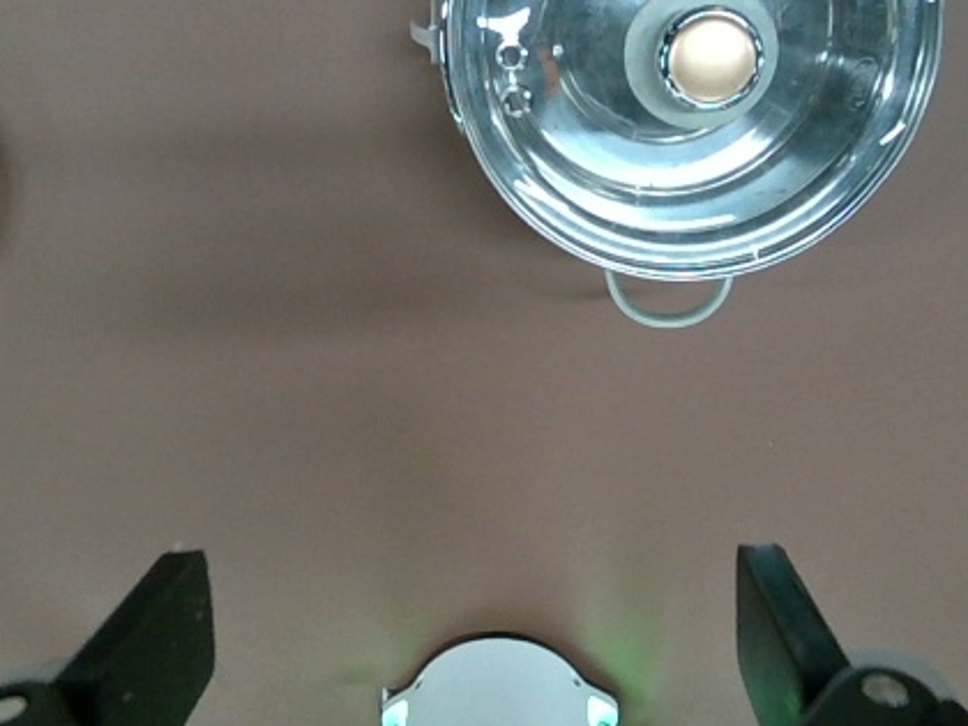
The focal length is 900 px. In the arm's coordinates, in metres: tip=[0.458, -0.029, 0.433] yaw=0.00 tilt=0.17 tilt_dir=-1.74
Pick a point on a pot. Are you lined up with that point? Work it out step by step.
Pot: at (683, 33)
Going straight down, the gripper lands at: (523, 184)
Offset right in the picture ≈ 0.071 m
Offset up in the picture ≈ 0.080 m
Picture right, in the arm's axes = (cos(yaw), sin(yaw)) = (cos(0.00), sin(0.00)) = (1.000, 0.000)
Picture up, in the arm's axes = (-sin(yaw), cos(yaw)) = (0.000, 1.000)
Move = offset right * picture right + offset up * picture up = 0.071 * (1.000, 0.000) + 0.080 * (0.000, 1.000) = (0.071, 0.080) m
Goal = tip + move = (0.458, -0.029) + (0.071, 0.080) = (0.529, 0.051) m
Distance to move = sqrt(0.071^2 + 0.080^2) = 0.107 m
Lined up (within 0.02 m)? 0.107 >= 0.02, so no
